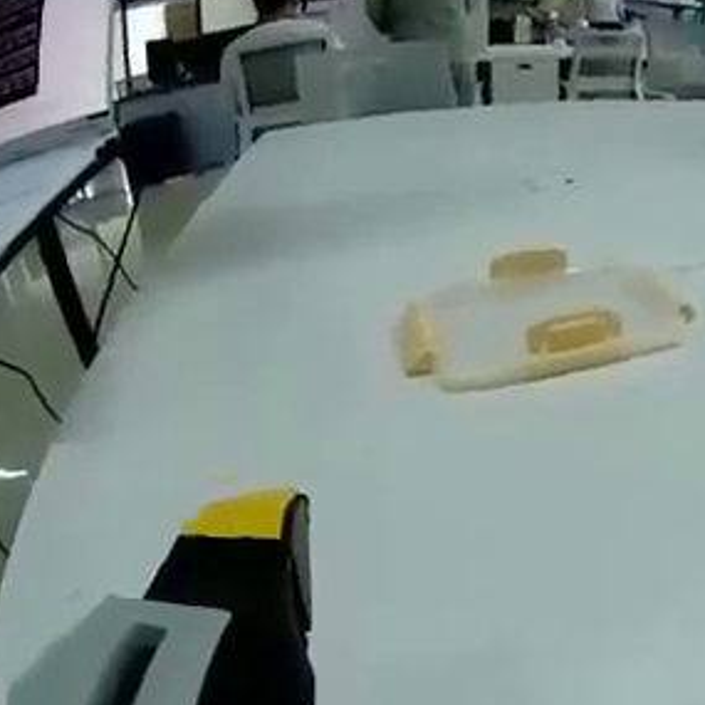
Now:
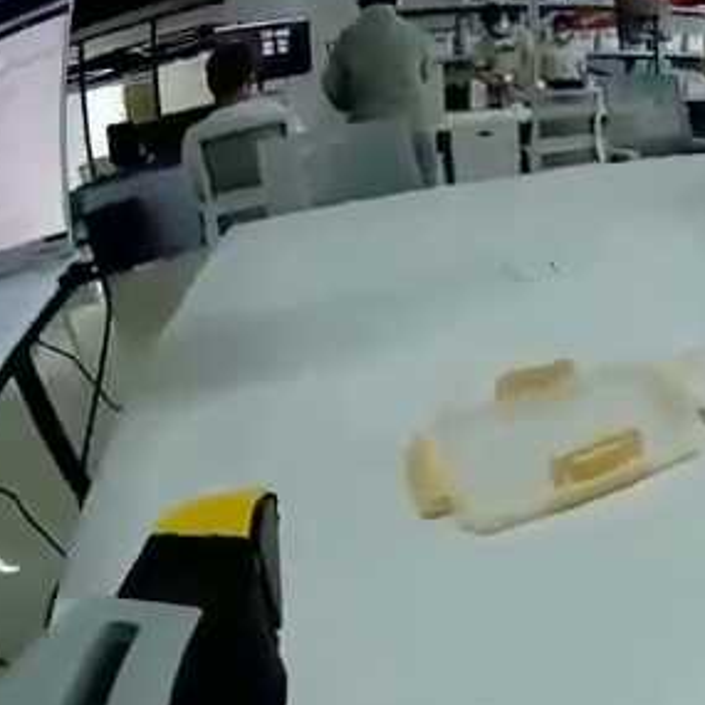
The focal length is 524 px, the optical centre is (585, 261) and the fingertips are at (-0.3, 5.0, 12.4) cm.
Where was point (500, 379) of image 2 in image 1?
[496, 261]
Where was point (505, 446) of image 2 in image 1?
[491, 317]
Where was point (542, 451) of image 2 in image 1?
[524, 322]
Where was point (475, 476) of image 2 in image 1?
[458, 341]
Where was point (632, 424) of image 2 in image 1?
[611, 307]
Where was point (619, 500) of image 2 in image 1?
[596, 377]
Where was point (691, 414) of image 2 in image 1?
[673, 309]
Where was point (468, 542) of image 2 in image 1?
[446, 401]
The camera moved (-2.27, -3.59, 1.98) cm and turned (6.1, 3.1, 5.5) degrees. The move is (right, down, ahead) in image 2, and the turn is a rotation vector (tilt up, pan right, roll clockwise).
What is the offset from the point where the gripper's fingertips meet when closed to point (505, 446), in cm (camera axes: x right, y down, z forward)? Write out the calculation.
In image 1: (491, 317)
Lens distortion: too large to triangulate
Depth by eye ≈ 33.0 cm
Right of the camera ≈ -5.3 cm
Down from the camera ≈ 12.3 cm
From the fingertips = (right, down, depth) − fingertips = (-5.3, 12.3, 33.0) − (-0.3, 5.0, 12.4) = (-5.0, 7.3, 20.6) cm
Between the fingers? no
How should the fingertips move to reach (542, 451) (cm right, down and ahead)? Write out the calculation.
In image 1: (524, 322)
Lens distortion: too large to triangulate
Depth by eye ≈ 32.7 cm
Right of the camera ≈ -2.8 cm
Down from the camera ≈ 12.4 cm
From the fingertips = (right, down, depth) − fingertips = (-2.8, 12.4, 32.7) − (-0.3, 5.0, 12.4) = (-2.5, 7.4, 20.3) cm
Between the fingers? no
